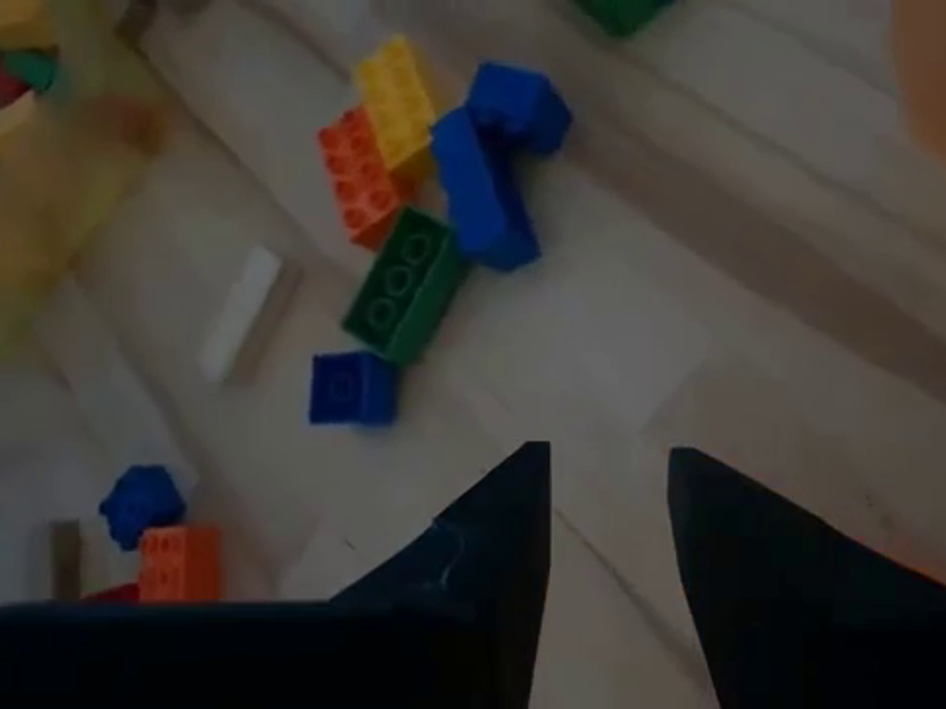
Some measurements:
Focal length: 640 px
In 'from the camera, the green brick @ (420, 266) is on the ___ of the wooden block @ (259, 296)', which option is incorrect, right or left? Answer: left
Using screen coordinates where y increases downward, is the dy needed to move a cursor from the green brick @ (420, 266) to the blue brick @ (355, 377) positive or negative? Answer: positive
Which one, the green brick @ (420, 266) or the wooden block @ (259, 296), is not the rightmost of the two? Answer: the wooden block
